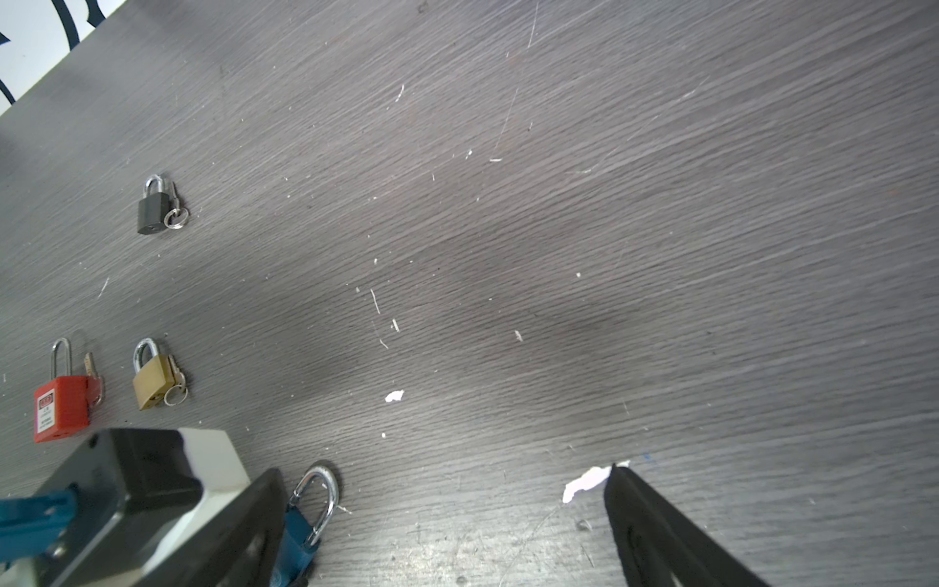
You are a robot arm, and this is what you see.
Q1. To close the sideways distance to the black lock located at (152,215), should the arm shift right or left as seen by the wrist camera?
a: left
b: right
A1. a: left

Q2. In a 180-degree rotated copy of this photo, is the gripper to the right of the black lock located at (152,215)?
a: yes
b: no
A2. b: no

Q3. In an image editor, if I drag the red lock located at (64,406) horizontally until it overlaps the gripper, which direction, left or right, do I drag?
a: left
b: right
A3. b: right

